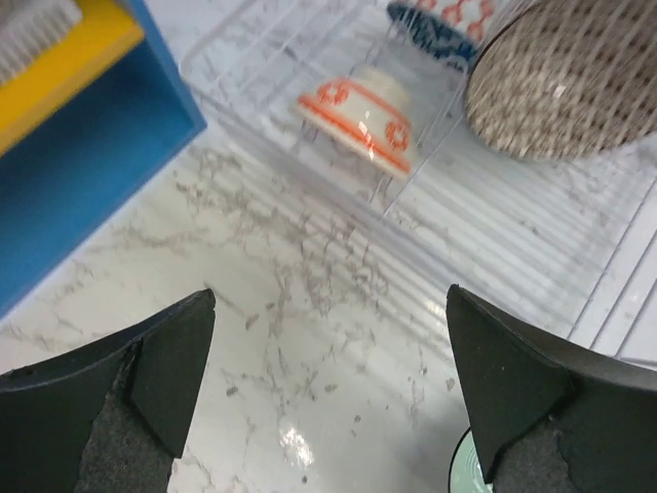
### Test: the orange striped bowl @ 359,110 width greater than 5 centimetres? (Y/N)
Y

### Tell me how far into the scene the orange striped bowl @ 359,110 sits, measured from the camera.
28.2 centimetres or so.

